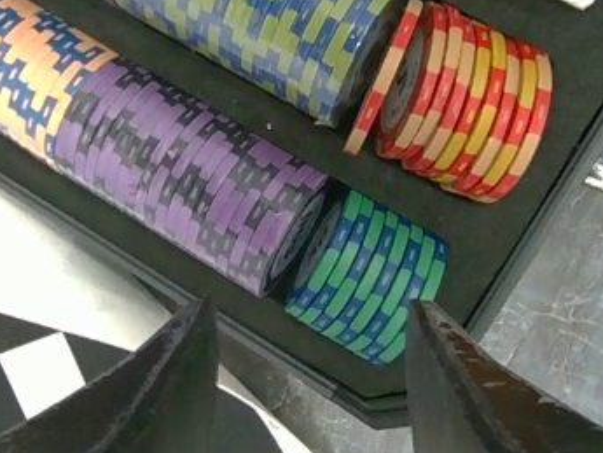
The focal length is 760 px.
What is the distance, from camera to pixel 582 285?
0.233m

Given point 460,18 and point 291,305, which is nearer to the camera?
point 460,18

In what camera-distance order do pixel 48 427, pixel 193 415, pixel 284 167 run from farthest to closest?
1. pixel 284 167
2. pixel 193 415
3. pixel 48 427

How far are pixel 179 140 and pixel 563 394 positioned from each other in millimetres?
147

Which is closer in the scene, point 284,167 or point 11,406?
point 284,167

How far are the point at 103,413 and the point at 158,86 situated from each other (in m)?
0.130

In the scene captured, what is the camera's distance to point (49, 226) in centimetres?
25.7

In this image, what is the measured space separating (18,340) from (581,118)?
241 millimetres

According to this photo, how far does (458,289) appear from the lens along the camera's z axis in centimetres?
19.3

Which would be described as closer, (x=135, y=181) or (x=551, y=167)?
(x=551, y=167)

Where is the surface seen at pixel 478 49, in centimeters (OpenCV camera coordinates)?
(4.0, -4.0, 16.9)

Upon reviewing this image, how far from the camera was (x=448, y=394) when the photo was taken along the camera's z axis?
0.310 ft

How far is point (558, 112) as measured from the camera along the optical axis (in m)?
0.174

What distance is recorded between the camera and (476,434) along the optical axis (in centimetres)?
8.1

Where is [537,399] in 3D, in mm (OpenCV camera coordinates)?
(29, 21, 93)

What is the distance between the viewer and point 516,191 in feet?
0.596

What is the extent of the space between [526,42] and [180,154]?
0.089 m

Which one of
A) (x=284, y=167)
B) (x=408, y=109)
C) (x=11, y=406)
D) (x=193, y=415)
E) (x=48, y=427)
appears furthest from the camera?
(x=11, y=406)

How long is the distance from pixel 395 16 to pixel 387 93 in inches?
0.71

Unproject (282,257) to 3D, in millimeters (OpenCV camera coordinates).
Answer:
(-5, 8, 198)

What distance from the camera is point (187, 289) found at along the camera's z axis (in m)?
0.221

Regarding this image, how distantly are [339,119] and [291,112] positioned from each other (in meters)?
0.016

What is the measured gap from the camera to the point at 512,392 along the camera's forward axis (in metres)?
0.094
